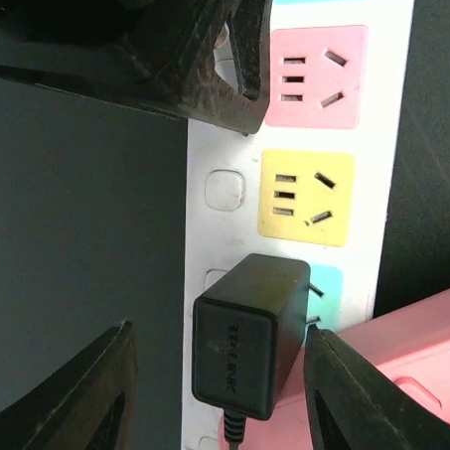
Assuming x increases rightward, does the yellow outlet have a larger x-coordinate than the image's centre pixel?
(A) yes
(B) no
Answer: (A) yes
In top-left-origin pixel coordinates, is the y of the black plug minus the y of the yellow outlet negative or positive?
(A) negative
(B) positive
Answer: (B) positive
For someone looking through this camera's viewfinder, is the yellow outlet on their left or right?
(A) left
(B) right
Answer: (B) right
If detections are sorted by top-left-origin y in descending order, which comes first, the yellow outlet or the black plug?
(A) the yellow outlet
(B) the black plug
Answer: (B) the black plug
